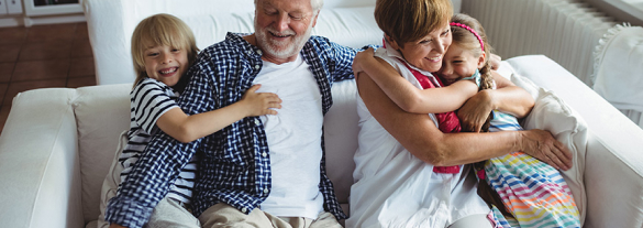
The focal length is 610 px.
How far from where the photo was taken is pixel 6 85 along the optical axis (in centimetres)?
353

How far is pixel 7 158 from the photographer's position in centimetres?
138

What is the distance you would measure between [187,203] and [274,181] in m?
0.22

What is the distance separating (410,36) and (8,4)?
3870 millimetres

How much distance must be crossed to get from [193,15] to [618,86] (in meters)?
1.89

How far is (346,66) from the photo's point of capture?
176 centimetres

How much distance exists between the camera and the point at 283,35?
1.53m

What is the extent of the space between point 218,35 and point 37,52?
74.8 inches

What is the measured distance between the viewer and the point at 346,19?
9.69ft

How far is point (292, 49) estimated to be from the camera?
157 cm

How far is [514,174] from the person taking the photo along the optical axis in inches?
59.1

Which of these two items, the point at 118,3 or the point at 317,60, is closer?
the point at 317,60

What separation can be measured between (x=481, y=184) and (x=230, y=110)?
2.22 feet

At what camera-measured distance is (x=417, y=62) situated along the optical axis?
1.45 metres

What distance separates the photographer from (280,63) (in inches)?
64.4

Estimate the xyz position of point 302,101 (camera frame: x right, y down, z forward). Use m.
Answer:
(-0.05, -0.03, 1.62)

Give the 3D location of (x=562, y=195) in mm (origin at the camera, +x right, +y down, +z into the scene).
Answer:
(583, 197, 1459)

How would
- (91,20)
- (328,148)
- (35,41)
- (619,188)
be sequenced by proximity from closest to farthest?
(619,188) < (328,148) < (91,20) < (35,41)

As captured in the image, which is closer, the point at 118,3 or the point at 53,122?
the point at 53,122

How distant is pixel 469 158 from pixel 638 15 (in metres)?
1.18

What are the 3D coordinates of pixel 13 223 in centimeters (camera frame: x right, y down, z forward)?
(-60, 21, 119)

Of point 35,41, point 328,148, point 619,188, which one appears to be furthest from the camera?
point 35,41

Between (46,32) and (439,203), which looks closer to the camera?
(439,203)
